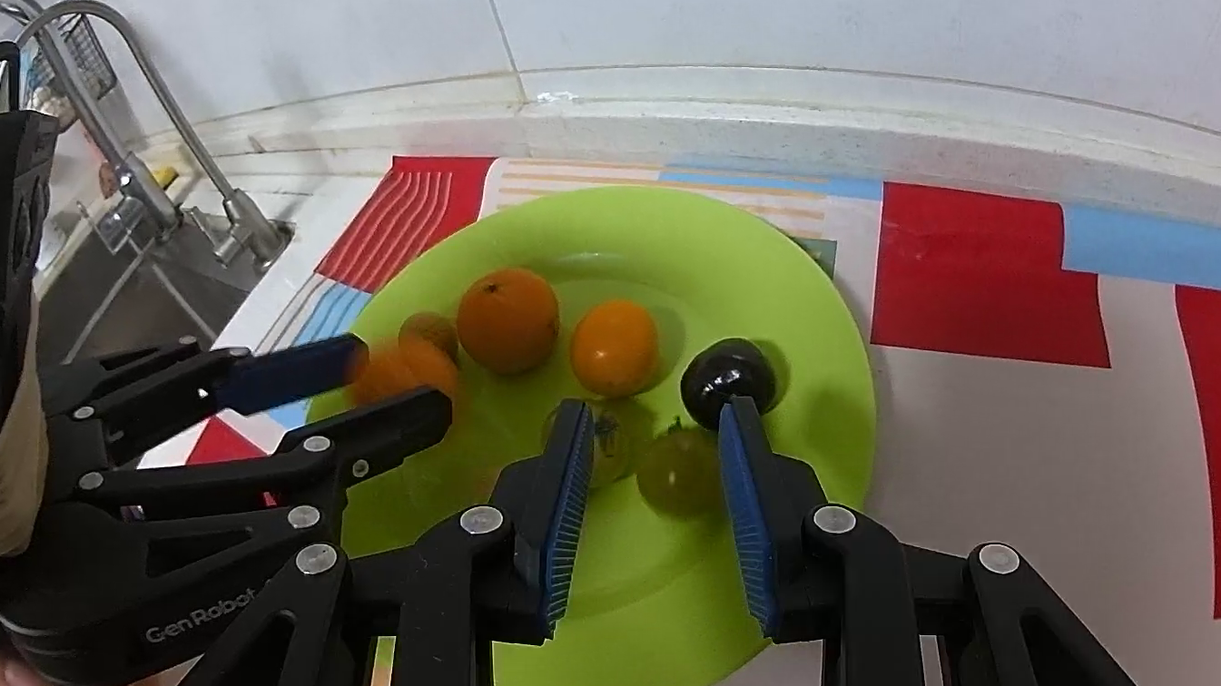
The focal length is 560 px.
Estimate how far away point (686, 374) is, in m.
0.174
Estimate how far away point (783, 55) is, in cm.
22.5
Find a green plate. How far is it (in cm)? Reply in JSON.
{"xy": [654, 624], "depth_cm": 13.2}
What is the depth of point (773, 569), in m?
0.066
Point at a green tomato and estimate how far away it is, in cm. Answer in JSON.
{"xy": [680, 481], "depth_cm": 14.9}
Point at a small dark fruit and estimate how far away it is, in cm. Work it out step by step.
Position in the image: (735, 367)
Edge pixels: (682, 398), (771, 366)
Span in pixels = √((771 - 682)² + (398 - 366)²) = 95 px
Real span ≈ 2.9 cm
Depth = focal length × real span / span in pixels = 560 × 2.9 / 95 = 17.1 cm
